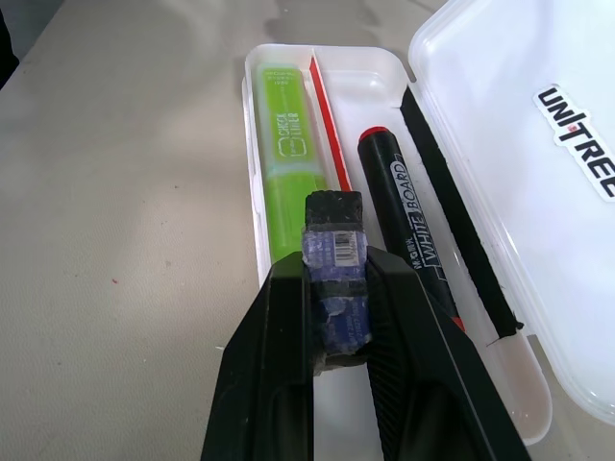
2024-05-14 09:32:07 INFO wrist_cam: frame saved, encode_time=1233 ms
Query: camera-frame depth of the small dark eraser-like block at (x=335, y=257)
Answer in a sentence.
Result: The camera is separated from the small dark eraser-like block at (x=335, y=257) by 8.6 cm.
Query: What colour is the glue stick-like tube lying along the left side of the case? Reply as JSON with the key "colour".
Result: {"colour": "green"}
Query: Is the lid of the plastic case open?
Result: Yes, the lid is open.
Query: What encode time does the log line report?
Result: 1233 ms
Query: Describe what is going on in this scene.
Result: A black gripper is holding a small worn block with a barcode label over an open white plastic case. Inside the case are a tube and a marker, separated by a divider. The case sits on a plain, light greyish-brown surface.
